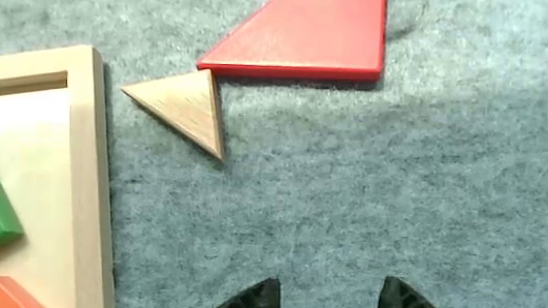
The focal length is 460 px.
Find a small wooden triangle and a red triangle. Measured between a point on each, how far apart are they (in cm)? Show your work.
Small wooden triangle: at (188, 106), depth ≈ 16.7 cm
Red triangle: at (316, 24), depth ≈ 17.1 cm
Difference in the image plane ≈ 5.6 cm
Depth difference = 17.1 - 16.7 = 0.4 cm
Total distance = √(difference in the image plane² + depth difference²) = √(5.6² + 0.4²) = 5.6 cm
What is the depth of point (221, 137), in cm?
16.9
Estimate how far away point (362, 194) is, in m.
0.170
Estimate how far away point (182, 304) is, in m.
0.167
